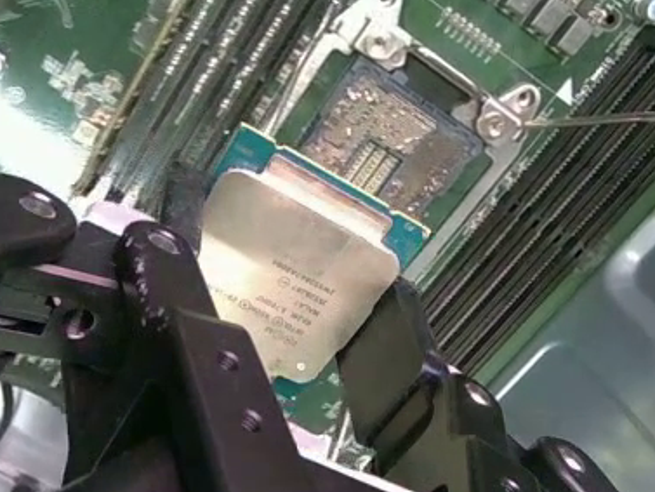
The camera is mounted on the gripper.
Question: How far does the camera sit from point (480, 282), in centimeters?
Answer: Approximately 25.9 cm.

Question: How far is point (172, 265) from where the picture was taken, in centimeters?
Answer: Around 10.4 cm.

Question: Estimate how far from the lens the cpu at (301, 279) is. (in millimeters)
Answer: Maybe 143 mm.

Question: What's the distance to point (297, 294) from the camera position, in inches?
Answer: 5.7 in, roughly.

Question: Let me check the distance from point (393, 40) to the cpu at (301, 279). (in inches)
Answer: Estimated: 4.2 in.

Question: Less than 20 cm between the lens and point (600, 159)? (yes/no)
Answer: no

